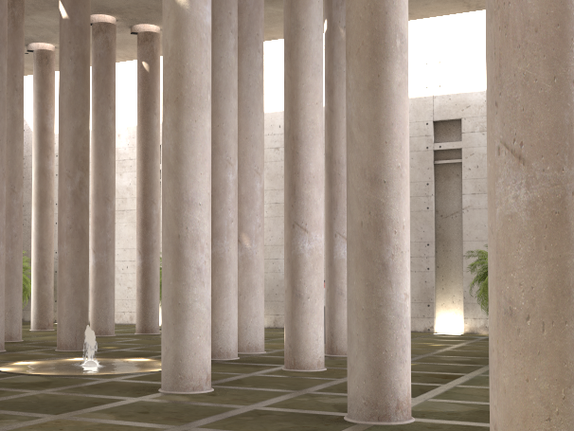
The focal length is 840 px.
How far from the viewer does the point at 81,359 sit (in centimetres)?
1728

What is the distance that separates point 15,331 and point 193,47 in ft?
46.1

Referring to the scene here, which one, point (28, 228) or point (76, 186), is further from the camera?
point (28, 228)

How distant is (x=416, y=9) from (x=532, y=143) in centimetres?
2148

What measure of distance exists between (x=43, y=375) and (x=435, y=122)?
1859cm

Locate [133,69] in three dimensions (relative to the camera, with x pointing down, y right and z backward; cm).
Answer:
(-611, -647, -3527)

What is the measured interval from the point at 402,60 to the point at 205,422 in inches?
202

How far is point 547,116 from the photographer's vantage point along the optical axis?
708cm

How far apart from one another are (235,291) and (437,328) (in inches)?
484

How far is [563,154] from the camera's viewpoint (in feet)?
23.2

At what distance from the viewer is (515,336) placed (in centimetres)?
703

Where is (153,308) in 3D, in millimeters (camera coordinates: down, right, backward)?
(3132, -4492, -28049)

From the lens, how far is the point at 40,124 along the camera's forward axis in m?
30.5

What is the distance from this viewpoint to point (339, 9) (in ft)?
66.7

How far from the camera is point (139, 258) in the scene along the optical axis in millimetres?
28167

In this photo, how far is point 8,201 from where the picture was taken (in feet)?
80.2

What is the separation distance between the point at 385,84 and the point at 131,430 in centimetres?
520

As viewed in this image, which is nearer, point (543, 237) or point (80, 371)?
point (543, 237)

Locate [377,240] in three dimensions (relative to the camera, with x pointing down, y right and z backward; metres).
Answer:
(0.31, 1.11, -10.40)

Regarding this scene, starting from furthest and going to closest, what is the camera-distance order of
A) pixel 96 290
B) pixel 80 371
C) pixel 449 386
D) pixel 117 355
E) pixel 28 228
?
pixel 28 228 > pixel 96 290 > pixel 117 355 > pixel 80 371 > pixel 449 386

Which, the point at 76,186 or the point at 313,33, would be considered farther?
the point at 76,186

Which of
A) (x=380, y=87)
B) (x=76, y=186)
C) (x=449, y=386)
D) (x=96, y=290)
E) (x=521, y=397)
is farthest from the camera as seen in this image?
(x=96, y=290)

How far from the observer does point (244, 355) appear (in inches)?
780
